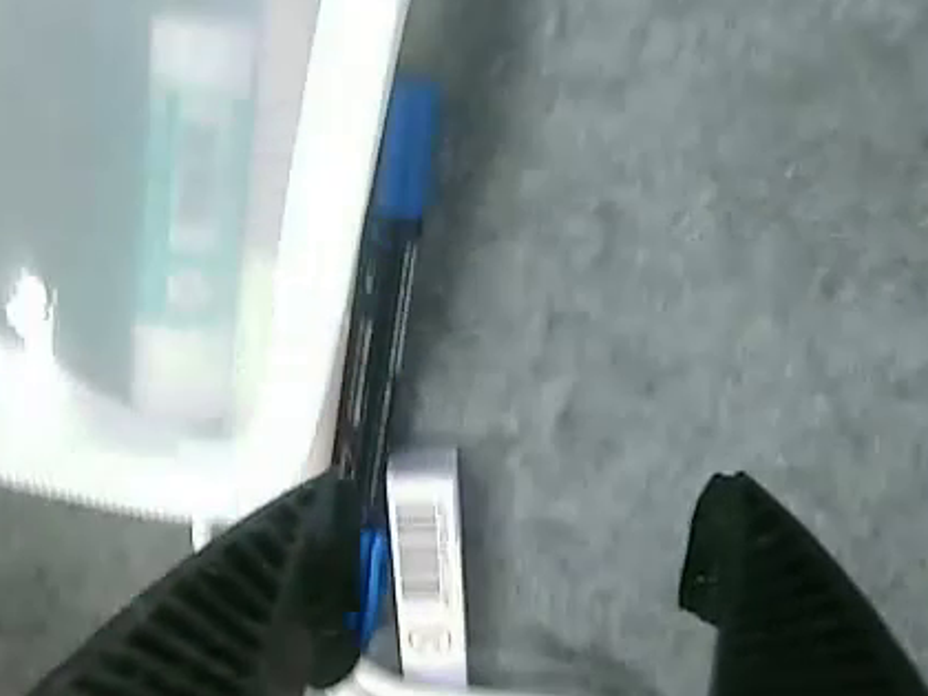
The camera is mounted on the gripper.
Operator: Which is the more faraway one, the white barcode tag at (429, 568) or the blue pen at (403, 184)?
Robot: My answer is the white barcode tag.
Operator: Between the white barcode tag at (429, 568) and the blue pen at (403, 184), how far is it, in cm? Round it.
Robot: Roughly 9 centimetres in a straight line.
